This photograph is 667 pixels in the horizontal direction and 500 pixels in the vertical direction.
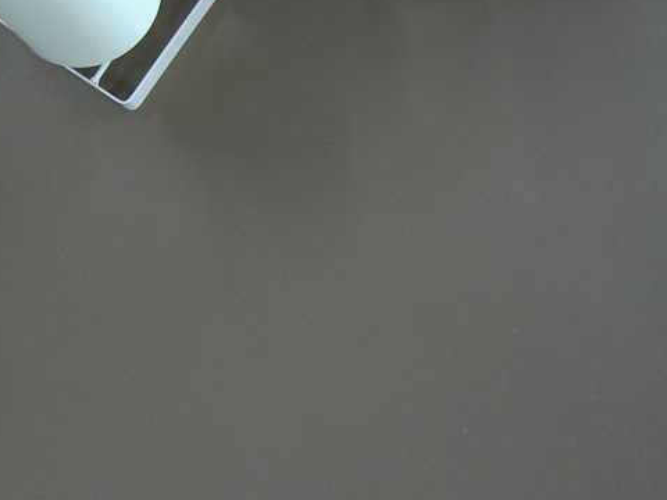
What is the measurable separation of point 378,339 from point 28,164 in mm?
232

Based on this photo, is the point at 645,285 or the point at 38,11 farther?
the point at 645,285

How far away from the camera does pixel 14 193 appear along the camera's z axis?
0.390 metres

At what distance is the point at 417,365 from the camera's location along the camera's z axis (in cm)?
37.1

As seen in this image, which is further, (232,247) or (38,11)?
(232,247)

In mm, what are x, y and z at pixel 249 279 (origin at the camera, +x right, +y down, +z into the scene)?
(-49, 17, 380)

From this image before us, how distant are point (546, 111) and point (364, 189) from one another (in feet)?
0.387

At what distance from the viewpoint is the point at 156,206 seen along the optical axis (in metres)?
0.386

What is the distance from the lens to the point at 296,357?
0.375 meters

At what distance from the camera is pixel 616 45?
1.246 ft

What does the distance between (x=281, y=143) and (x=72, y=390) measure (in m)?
0.187

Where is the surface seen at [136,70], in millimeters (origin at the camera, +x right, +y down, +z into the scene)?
(-117, -107, 387)

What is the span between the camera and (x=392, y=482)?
366 mm

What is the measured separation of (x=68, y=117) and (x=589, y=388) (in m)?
0.344

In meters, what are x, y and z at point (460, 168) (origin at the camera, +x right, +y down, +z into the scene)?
(0.075, -0.048, 0.379)

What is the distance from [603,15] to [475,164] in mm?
120

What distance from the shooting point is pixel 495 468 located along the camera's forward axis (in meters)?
0.364

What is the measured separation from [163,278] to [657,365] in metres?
0.290

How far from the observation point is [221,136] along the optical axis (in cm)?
38.7

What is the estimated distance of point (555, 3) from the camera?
1.258 ft
